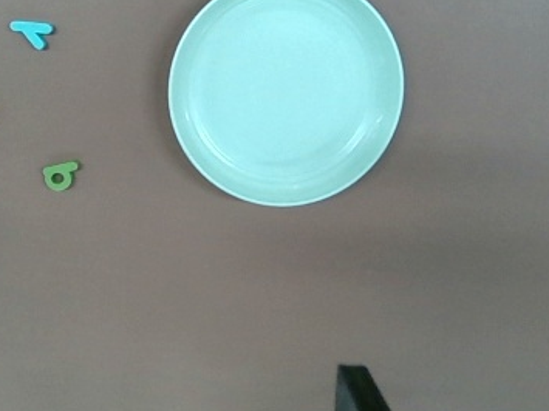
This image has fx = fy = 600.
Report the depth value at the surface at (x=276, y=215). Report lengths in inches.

About 22.3 inches.

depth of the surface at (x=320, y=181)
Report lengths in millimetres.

The depth is 544 millimetres.

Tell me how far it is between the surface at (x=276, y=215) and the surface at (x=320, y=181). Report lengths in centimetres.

About 5.5 centimetres, straight-line.

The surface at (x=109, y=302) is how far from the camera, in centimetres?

The surface at (x=109, y=302) sits about 57.6 centimetres away.

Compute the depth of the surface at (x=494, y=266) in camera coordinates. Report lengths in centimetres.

The depth is 60.8 centimetres.

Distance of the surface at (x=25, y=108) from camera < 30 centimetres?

Nope.

